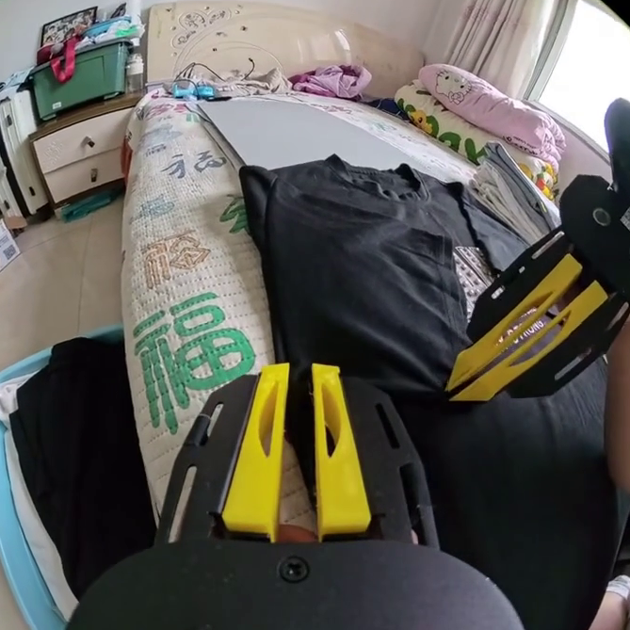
Prompt: How do pixel (116, 408) and the black short sleeve at (354, 278) compare, which is closer to the camera?
Response: Checking pixel (116, 408) against the black short sleeve at (354, 278), the one with less depth is the black short sleeve at (354, 278).

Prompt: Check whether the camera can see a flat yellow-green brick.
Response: No

Prompt: Tell me the distance between pixel (254, 172) and pixel (206, 190). A rough figure will do.
Response: A string stretched from pixel (254, 172) to pixel (206, 190) would measure 4 inches.

